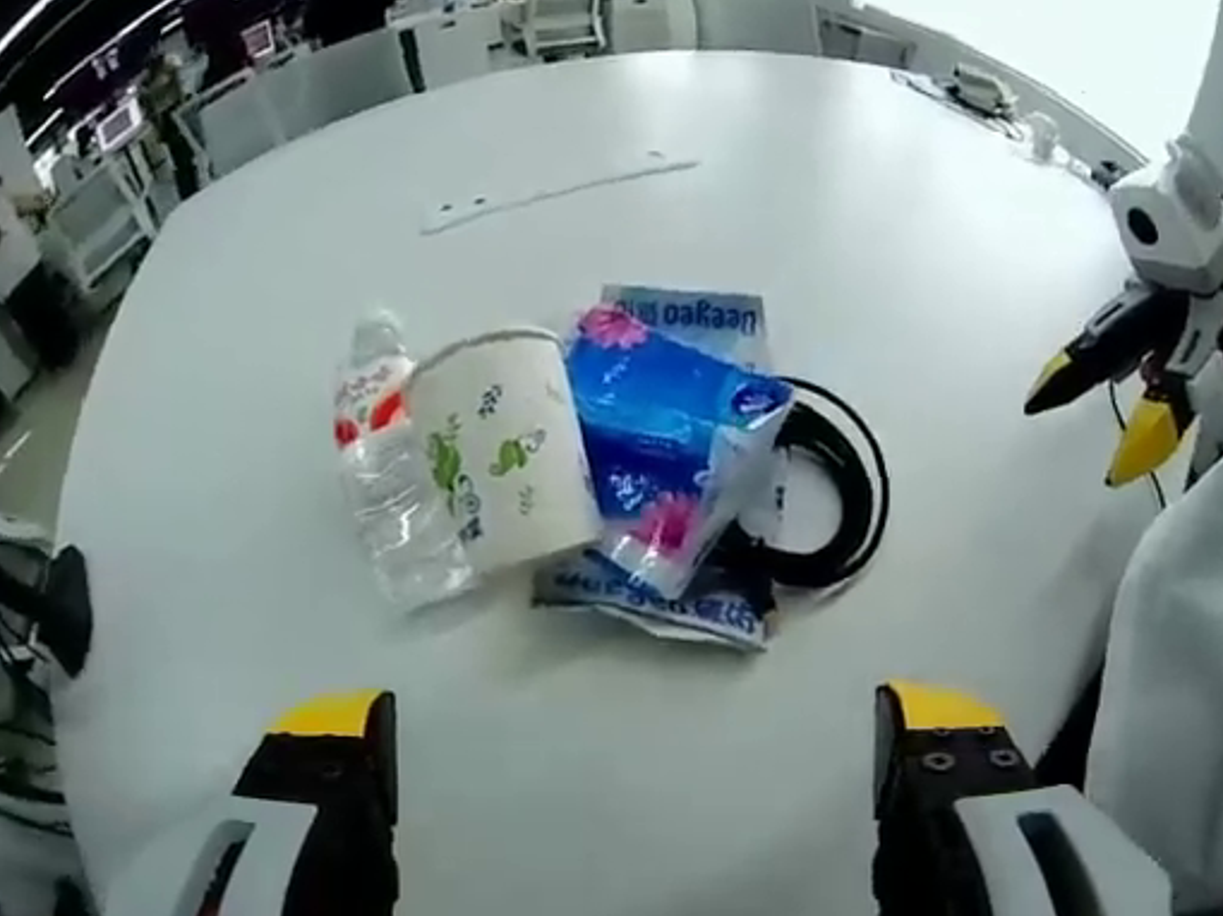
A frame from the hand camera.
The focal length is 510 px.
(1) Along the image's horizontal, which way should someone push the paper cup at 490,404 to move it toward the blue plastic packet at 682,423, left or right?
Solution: right
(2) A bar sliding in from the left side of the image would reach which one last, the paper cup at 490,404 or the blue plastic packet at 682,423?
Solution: the blue plastic packet
